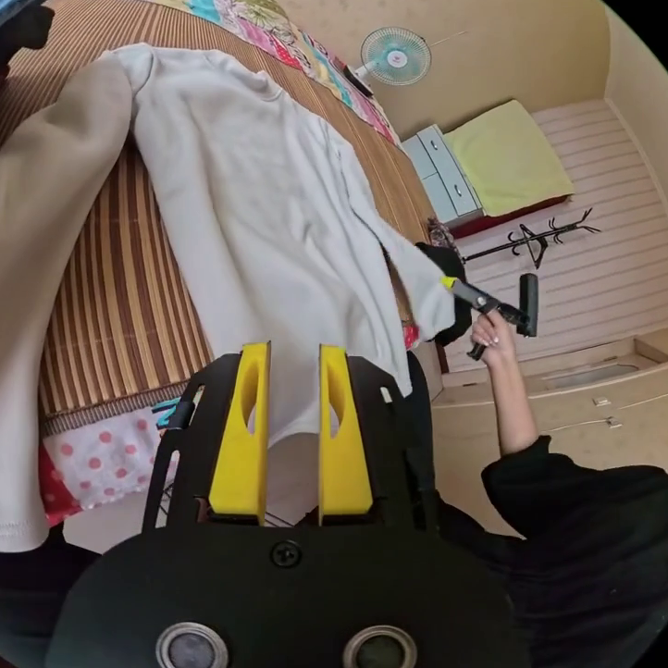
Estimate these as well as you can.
> Length of the straight line joining the pink dotted sheet at pixel 99,458 and the spot at 148,155? I need it in cm. No need to be exact. Number only.
31
> How far does the pink dotted sheet at pixel 99,458 lie from the point of view of this shot? I need it in cm. No need to be exact. Number only.
14
> What depth does the camera see the spot at 131,243 at? I need it in cm. No need to be exact. Number only.
19
> distance from camera to the striped bamboo mat at pixel 118,306? I need it in cm. No need to be exact. Number only.
18
> Is the camera more than 10 cm away from the spot at 127,293? Reply YES or NO.
YES
> the depth at the spot at 339,458? I need it in cm. No need to be exact. Number only.
7
> Can you tell how far the spot at 127,363 is from the camera? I need it in cm. No need to be exact. Number only.
17
> how much behind the spot at 148,155 is the spot at 453,463
I need it in cm. No need to be exact. Number only.
127
